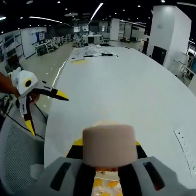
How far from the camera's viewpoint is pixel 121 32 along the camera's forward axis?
16.549ft

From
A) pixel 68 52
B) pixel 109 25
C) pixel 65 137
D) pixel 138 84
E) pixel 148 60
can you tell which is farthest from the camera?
pixel 109 25

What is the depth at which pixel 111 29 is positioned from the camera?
15.637ft

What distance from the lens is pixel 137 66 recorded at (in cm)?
78.5

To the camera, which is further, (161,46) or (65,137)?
(161,46)

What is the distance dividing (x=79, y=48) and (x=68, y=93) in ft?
3.655

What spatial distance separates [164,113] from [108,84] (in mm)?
375

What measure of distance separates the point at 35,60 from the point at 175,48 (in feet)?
21.074

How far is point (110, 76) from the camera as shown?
61.9cm

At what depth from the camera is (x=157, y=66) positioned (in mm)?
869

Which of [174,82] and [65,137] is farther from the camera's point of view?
[174,82]

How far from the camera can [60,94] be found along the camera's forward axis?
0.288 metres

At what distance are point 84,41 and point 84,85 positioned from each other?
5287 mm

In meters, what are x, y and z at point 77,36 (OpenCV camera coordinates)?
(-1.504, -4.268, 4.962)

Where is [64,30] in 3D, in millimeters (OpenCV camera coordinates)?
(-2747, -5090, 4962)

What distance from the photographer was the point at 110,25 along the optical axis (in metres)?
4.563

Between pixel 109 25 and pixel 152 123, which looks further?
pixel 109 25

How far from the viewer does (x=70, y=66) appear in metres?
0.771

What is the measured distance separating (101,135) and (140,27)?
751.8 centimetres

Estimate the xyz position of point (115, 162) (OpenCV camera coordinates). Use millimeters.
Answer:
(12, 47, 51)

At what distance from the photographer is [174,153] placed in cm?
21.0

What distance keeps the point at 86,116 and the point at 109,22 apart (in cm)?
700.5

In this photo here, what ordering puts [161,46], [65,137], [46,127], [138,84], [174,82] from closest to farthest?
[65,137] < [46,127] < [138,84] < [174,82] < [161,46]
